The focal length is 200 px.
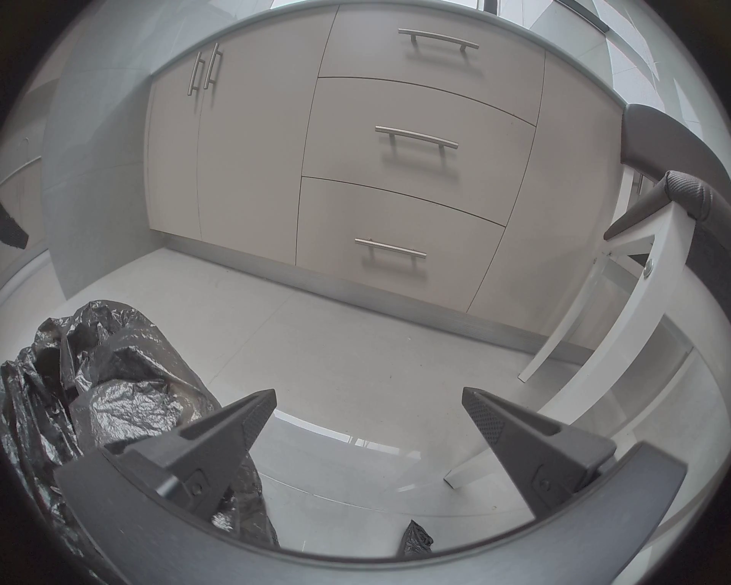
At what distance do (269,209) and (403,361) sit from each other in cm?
48.9

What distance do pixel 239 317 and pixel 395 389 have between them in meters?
0.413

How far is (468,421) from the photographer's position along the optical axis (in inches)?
12.97

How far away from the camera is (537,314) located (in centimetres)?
42.1

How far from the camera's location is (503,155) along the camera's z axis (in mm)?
283

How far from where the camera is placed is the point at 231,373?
320 millimetres

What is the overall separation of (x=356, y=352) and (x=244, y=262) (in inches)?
19.17

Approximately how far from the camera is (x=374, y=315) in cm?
57.6

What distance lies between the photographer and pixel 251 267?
60.6cm

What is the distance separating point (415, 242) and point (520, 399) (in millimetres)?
474

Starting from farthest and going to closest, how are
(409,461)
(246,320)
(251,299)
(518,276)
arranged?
(251,299)
(246,320)
(518,276)
(409,461)

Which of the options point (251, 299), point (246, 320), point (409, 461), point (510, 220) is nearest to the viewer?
point (409, 461)

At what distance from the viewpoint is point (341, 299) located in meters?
0.594

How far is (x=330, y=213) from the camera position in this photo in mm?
415

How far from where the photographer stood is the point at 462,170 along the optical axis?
31.9cm

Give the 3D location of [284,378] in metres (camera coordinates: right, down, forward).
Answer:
(-0.158, 0.163, 0.345)

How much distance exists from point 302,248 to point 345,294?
185 mm

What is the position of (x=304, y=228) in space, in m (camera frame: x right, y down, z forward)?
(-0.148, -0.155, 0.444)

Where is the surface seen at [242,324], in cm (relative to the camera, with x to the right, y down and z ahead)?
(-30.4, 7.5, 43.2)

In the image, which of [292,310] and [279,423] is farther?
[292,310]

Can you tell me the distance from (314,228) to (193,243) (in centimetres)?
59.3

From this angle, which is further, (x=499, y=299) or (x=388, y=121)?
(x=499, y=299)

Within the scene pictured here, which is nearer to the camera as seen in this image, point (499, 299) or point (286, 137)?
point (286, 137)
